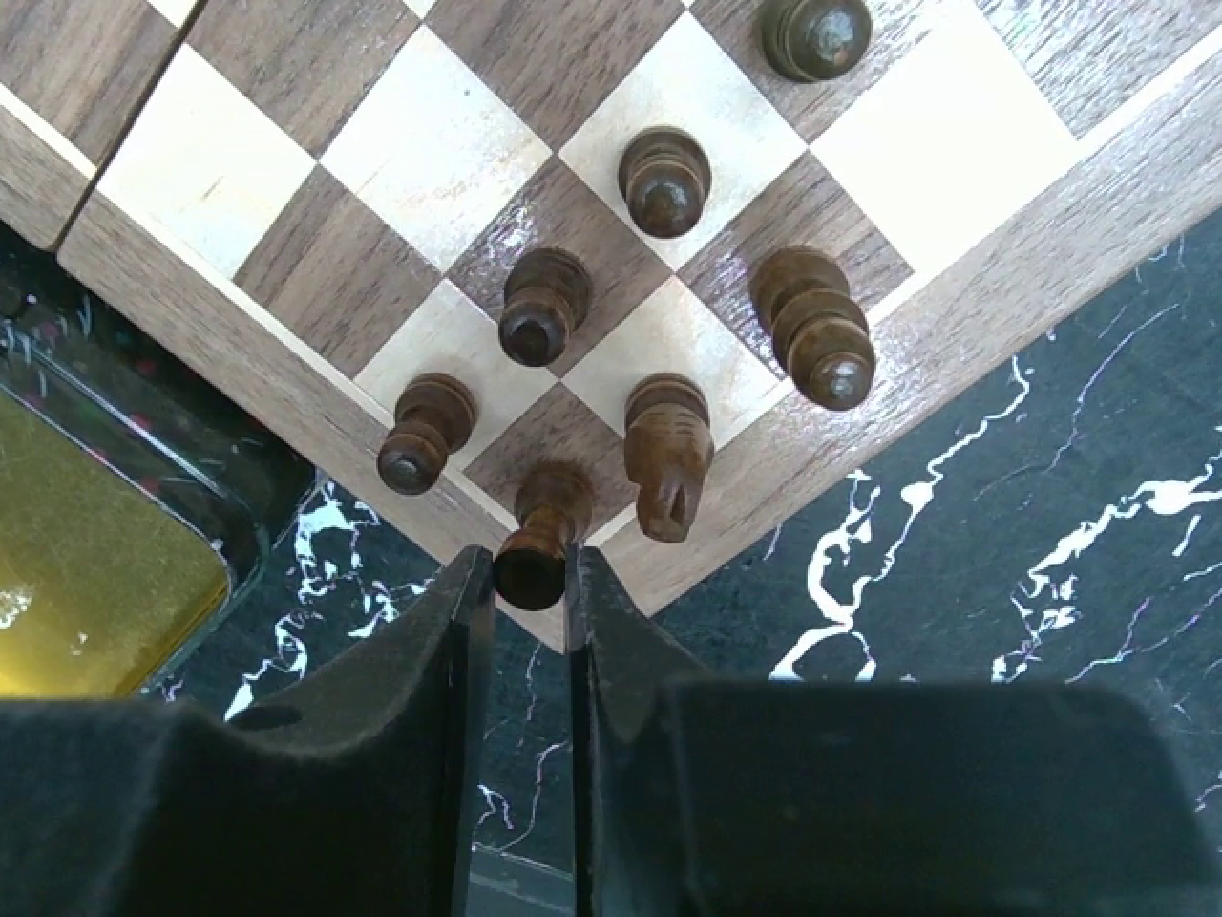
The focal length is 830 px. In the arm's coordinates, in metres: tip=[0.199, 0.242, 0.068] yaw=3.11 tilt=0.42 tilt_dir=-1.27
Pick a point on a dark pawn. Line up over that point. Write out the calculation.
Dark pawn: at (436, 411)
Spot straight below the gripper: (526, 564)
Offset right in the image: about -0.021 m
Offset up in the image: about 0.020 m
Image right, in the arm's axes = (cos(yaw), sin(yaw)) = (cos(3.11), sin(3.11)) = (-1.000, 0.032)
Image up, in the arm's axes = (-sin(yaw), cos(yaw)) = (-0.032, -1.000)
Move = offset right * image right + offset up * image up = -0.021 * (-1.000, 0.032) + 0.020 * (-0.032, -1.000) = (0.020, -0.021) m
Goal = tip + move = (0.199, 0.242) + (0.020, -0.021) = (0.219, 0.221) m
Length of the move = sqrt(0.020^2 + (-0.021)^2) = 0.029 m
Lined up to begin with (within 0.02 m)? 0.029 >= 0.02, so no
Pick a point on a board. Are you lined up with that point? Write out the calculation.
Board: at (375, 142)
Spot straight below the gripper: (526, 564)
Offset right in the image: about -0.030 m
Offset up in the image: about 0.068 m
Image right, in the arm's axes = (cos(yaw), sin(yaw)) = (cos(3.11), sin(3.11)) = (-1.000, 0.032)
Image up, in the arm's axes = (-sin(yaw), cos(yaw)) = (-0.032, -1.000)
Move = offset right * image right + offset up * image up = -0.030 * (-1.000, 0.032) + 0.068 * (-0.032, -1.000) = (0.028, -0.069) m
Goal = tip + move = (0.199, 0.242) + (0.028, -0.069) = (0.227, 0.173) m
Length of the move = sqrt(0.028^2 + (-0.069)^2) = 0.074 m
Lined up (within 0.02 m)? 0.074 >= 0.02, so no
